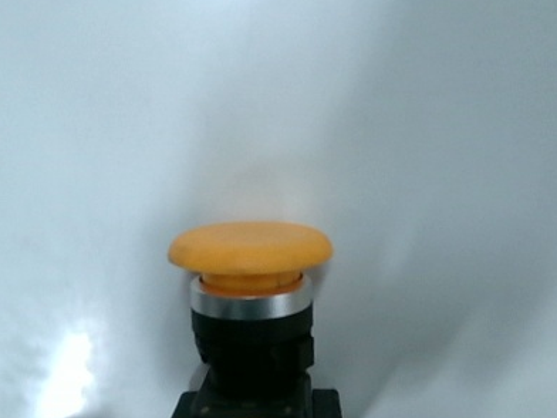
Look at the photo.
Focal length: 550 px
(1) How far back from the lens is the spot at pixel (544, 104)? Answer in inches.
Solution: ~6 in
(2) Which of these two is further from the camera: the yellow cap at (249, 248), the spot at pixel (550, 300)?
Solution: the spot at pixel (550, 300)
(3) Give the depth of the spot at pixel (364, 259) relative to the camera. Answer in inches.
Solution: ~6 in
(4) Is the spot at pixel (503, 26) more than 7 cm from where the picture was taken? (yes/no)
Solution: yes
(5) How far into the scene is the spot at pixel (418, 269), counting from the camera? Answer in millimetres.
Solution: ~153 mm
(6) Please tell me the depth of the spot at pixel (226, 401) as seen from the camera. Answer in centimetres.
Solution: ~13 cm
